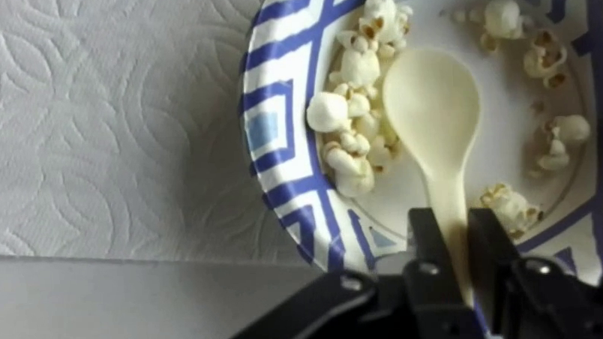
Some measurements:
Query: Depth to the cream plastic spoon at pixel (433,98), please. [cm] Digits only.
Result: 18.1
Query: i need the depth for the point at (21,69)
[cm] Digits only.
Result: 21.8
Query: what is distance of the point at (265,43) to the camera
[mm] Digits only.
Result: 176
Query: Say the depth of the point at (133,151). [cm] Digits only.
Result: 21.2
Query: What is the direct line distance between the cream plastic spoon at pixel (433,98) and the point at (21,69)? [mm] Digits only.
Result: 154
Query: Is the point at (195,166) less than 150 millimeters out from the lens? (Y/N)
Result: N.
